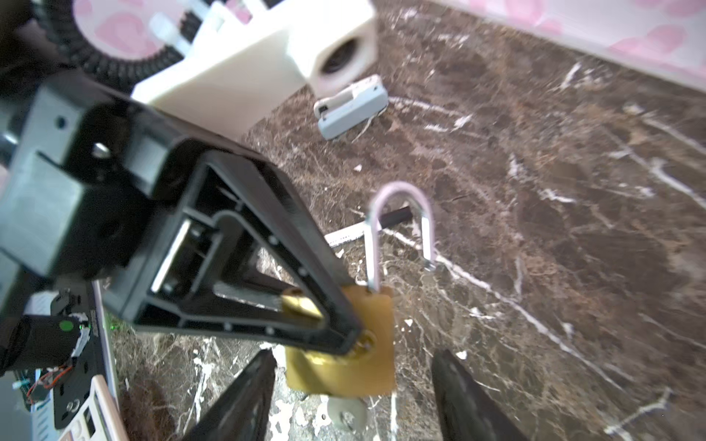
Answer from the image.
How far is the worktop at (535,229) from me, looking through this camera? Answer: Roughly 246 mm.
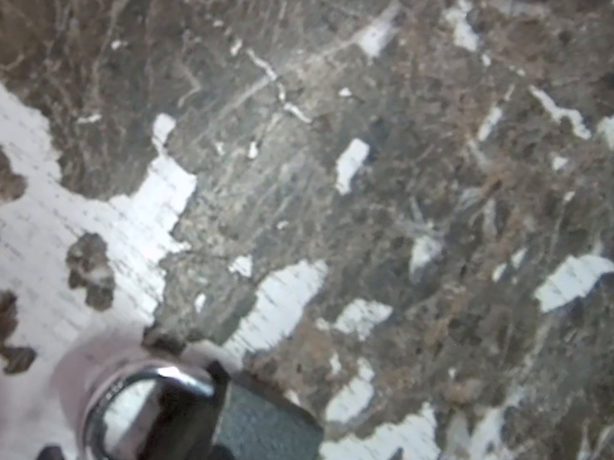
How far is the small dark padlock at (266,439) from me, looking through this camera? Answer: Roughly 119 mm.
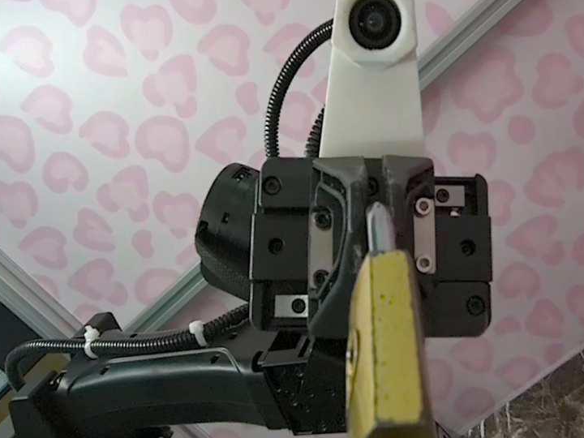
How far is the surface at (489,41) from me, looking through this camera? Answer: Roughly 620 mm.
